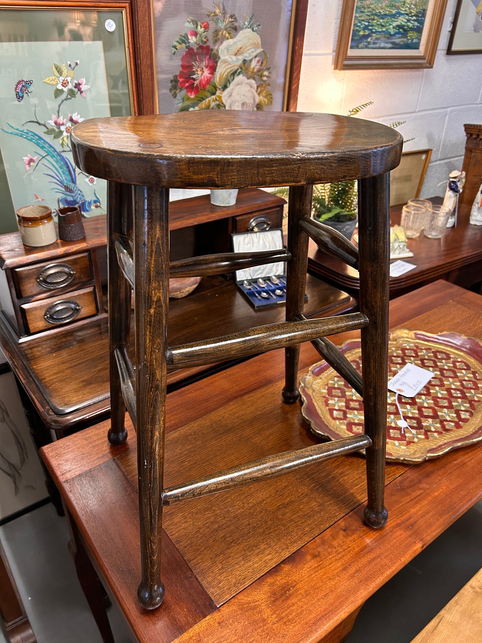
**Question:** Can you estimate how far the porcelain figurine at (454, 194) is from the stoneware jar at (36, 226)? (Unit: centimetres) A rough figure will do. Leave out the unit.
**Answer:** 133

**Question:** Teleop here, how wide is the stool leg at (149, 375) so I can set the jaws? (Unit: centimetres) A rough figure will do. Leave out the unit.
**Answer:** 3

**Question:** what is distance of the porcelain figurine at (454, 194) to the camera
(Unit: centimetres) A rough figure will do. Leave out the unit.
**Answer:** 197

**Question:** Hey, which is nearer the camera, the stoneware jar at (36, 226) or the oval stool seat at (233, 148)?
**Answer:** oval stool seat

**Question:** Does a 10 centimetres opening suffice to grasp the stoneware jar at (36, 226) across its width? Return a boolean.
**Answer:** True

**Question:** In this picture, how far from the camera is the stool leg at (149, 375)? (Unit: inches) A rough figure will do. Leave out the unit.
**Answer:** 27

